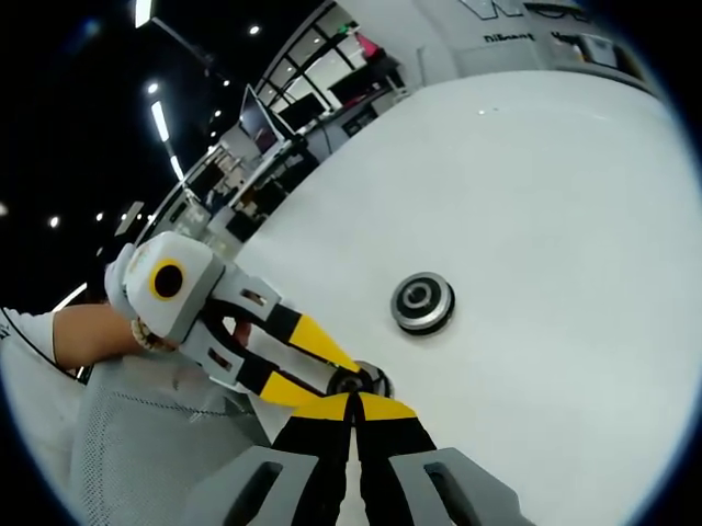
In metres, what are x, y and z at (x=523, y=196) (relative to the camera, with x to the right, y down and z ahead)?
(0.154, -0.075, 0.159)

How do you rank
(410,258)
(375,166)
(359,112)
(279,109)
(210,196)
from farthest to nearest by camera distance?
1. (279,109)
2. (210,196)
3. (359,112)
4. (375,166)
5. (410,258)

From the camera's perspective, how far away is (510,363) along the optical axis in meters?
0.103

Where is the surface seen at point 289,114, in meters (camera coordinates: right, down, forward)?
(-0.721, -1.838, 2.030)

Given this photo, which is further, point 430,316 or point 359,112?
point 359,112

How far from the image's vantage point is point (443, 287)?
0.138m

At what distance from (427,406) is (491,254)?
0.380 feet

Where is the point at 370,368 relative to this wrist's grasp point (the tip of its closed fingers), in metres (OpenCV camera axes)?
(0.006, -0.007, 0.008)

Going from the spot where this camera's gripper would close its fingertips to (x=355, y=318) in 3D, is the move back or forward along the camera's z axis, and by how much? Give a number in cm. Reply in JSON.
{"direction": "forward", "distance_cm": 6.6}

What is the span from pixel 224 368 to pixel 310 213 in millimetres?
325

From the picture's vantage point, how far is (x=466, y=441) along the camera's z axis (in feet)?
0.298

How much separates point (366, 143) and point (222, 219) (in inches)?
136.90

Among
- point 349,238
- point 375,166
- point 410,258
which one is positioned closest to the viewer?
point 410,258

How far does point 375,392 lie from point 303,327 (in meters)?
0.059

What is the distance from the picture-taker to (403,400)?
0.127 m

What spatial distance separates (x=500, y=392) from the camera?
0.317ft

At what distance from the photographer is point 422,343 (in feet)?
0.473

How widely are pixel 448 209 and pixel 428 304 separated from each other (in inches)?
4.64

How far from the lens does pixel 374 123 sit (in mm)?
651

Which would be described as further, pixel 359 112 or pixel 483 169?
pixel 359 112

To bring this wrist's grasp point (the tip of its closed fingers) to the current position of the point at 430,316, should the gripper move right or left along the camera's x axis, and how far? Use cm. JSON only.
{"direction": "right", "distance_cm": 4.2}

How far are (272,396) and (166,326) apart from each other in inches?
3.24

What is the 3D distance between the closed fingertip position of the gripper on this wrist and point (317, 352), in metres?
0.033

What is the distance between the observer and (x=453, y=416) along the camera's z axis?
0.104 metres

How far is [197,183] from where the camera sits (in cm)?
273.9

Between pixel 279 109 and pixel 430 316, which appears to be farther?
pixel 279 109

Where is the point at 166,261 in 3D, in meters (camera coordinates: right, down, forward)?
(-0.112, -0.011, 0.105)
